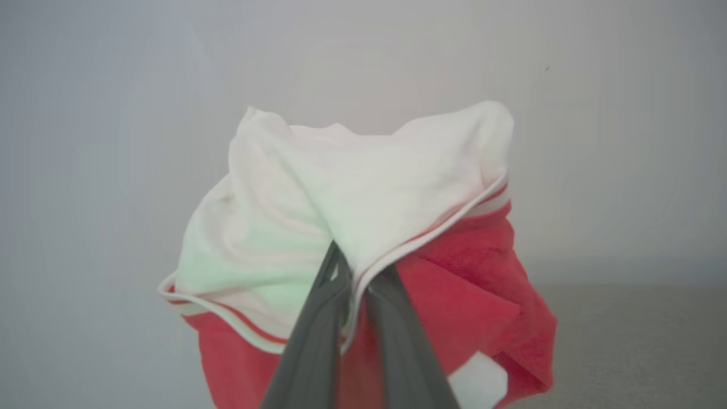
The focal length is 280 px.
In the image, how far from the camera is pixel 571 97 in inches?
15.71

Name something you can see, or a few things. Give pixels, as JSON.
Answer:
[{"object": "garment", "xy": [363, 187]}]

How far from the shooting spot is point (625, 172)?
434 millimetres

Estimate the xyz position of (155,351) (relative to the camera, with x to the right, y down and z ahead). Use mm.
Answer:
(-377, 285, 490)

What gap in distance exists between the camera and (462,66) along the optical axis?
410 mm

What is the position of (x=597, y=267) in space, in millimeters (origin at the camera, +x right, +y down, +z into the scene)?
(475, 144, 545)

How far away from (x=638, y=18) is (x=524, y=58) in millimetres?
135

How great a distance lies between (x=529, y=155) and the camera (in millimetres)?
465

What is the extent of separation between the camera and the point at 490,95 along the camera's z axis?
425mm

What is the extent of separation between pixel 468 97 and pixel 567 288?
1.187 feet

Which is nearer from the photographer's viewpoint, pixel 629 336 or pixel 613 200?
pixel 629 336

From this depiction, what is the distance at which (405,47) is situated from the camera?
405 millimetres

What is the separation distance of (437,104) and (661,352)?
46.2 cm

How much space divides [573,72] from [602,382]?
0.41 metres

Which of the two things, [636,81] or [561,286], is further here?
[561,286]

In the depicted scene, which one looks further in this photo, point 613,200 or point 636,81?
point 613,200

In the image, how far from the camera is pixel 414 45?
402 mm

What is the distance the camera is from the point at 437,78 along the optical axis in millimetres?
425
